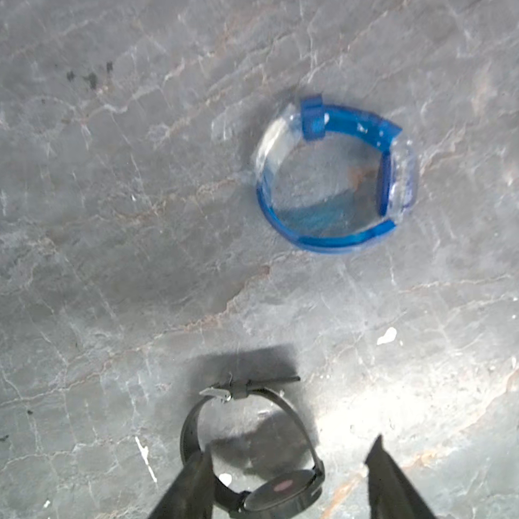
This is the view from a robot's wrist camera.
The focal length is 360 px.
The lateral shift required before the jaws line up with the blue translucent watch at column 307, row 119 is 0.9cm to the right.
The gripper's vertical error to the blue translucent watch, expressed in its own frame, is 6.8cm up.
